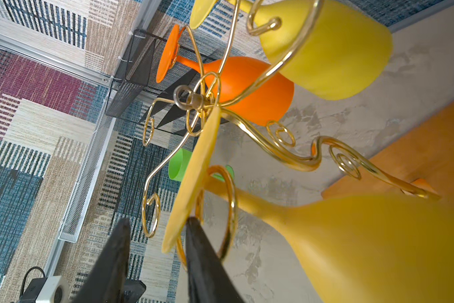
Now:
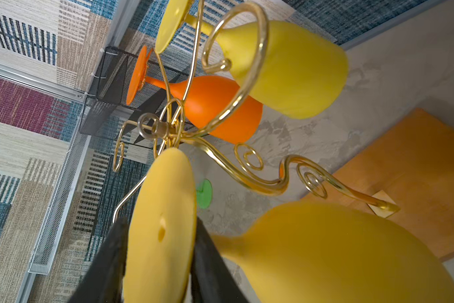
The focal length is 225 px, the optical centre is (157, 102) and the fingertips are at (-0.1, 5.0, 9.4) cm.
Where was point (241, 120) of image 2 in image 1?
[271, 101]
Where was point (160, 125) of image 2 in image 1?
[195, 97]
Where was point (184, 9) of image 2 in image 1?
out of view
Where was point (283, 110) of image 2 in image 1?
[318, 90]
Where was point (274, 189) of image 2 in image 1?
[307, 165]
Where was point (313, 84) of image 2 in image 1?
[352, 63]
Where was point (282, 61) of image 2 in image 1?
[321, 38]
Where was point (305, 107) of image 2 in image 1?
[342, 87]
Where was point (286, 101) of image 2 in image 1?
[322, 80]
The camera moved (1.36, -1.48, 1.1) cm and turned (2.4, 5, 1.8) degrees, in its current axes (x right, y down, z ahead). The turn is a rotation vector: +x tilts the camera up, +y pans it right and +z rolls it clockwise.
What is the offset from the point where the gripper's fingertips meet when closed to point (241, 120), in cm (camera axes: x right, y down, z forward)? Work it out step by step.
Same point in image 1: (271, 101)
Lens distortion: small, but non-square pixels can throw off triangulation
Depth ≈ 28.8 cm
Right of the camera = (x - centre x) * depth / focal length = (241 - 157) * 28.8 / 225 = 10.8 cm
Down from the camera = (y - centre y) * depth / focal length = (120 - 102) * 28.8 / 225 = 2.3 cm
Offset = (right, down, depth) - fingertips = (10.8, 2.3, 28.8) - (-0.1, 5.0, 9.4) = (10.9, -2.7, 19.4) cm
Would closing now pinch that exact spot? no
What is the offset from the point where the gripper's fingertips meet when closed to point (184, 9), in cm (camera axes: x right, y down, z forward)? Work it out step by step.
Same point in image 1: out of view, so can't triangulate
Depth ≈ 18.1 cm
Right of the camera ≈ 2.2 cm
Down from the camera ≈ -7.0 cm
Offset = (right, down, depth) - fingertips = (2.2, -7.0, 18.1) - (-0.1, 5.0, 9.4) = (2.3, -12.0, 8.7) cm
Would closing now pinch that exact spot? no
